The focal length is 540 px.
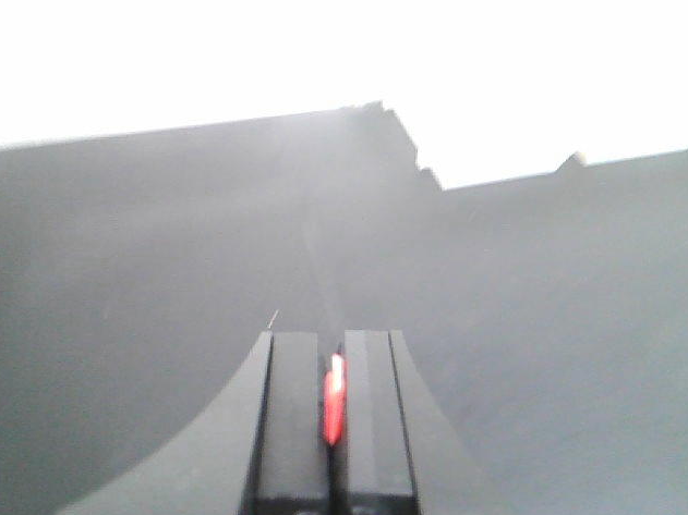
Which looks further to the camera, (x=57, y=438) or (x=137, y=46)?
(x=137, y=46)

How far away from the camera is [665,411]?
37.4cm

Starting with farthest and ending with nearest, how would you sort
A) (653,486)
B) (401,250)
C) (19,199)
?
(19,199) > (401,250) > (653,486)

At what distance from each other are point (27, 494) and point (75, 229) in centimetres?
26.1

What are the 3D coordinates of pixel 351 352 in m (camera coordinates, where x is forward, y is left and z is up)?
(0.107, -0.002, -0.019)

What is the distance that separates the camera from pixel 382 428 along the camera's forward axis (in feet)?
0.29

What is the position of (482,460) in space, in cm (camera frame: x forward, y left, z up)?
(35.1, -8.7, -12.8)

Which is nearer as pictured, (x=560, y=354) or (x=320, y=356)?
(x=320, y=356)

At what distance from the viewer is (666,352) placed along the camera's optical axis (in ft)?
1.34

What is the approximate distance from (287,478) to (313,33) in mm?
629

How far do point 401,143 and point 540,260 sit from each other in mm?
228

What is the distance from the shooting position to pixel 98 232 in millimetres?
516

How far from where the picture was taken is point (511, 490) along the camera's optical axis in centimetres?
33.7

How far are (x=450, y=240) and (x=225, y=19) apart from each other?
357 millimetres

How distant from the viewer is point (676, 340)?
41.7 centimetres

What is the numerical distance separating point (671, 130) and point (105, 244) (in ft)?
1.91

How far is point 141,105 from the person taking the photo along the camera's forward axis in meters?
0.64

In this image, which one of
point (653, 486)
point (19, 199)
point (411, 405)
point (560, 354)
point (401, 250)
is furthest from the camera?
point (19, 199)

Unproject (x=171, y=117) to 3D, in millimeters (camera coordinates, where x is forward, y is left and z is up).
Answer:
(654, 212, 174)

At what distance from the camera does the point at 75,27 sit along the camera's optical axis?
563mm

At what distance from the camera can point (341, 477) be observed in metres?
0.08

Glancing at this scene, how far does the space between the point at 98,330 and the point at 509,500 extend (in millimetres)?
320

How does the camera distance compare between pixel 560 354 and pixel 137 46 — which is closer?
pixel 560 354
